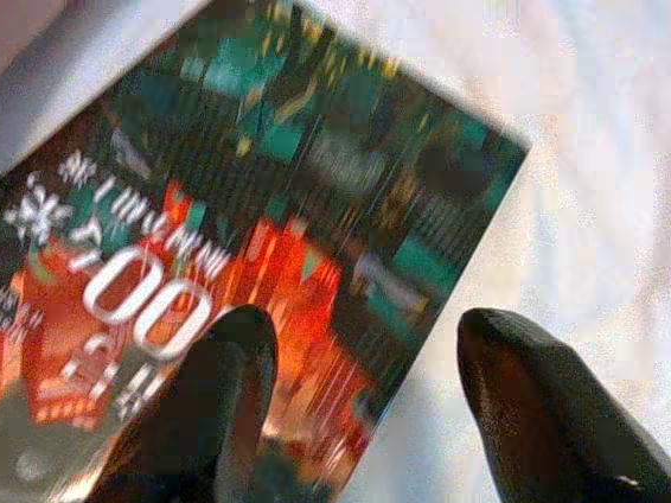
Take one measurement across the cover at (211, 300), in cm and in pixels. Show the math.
Physical size ≈ 14.8 cm
Opposite edges: (1, 179), (387, 402)
Apparent size = √((387 − 1)² + (402 − 179)²) = 446 px
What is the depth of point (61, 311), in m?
0.14
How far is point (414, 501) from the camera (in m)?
0.14
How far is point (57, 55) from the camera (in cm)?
18.3
